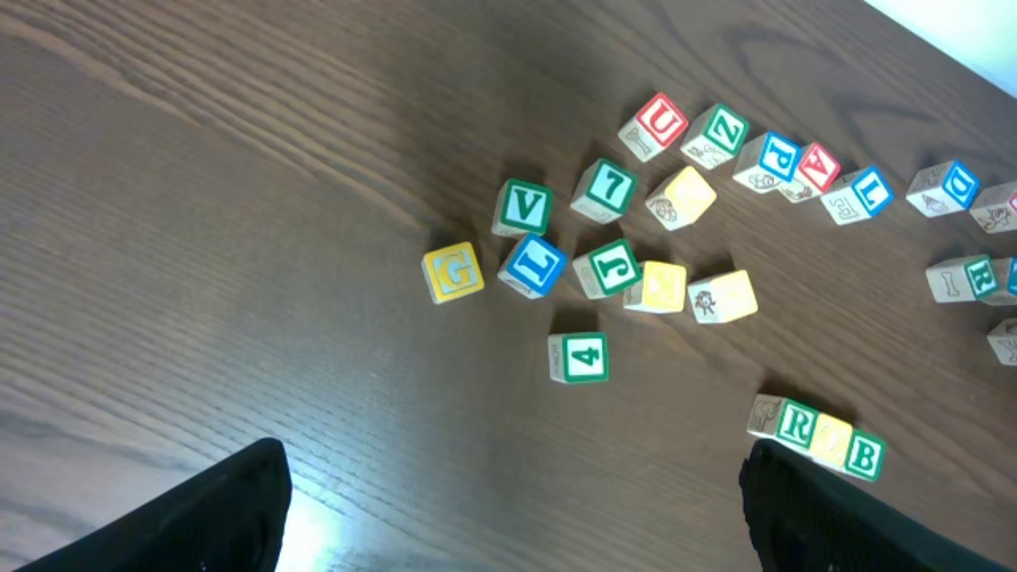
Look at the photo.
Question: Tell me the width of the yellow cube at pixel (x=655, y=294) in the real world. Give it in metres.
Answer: About 0.034 metres.

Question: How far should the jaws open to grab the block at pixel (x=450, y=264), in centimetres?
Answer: 3.2 centimetres, roughly.

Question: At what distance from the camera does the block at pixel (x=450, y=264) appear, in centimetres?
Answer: The depth is 31.1 centimetres.

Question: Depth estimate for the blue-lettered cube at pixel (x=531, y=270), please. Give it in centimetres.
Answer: Its depth is about 32.2 centimetres.

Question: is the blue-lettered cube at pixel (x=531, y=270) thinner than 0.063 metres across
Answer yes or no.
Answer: Yes

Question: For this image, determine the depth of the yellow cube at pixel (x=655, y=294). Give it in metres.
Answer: Looks like 0.340 metres.

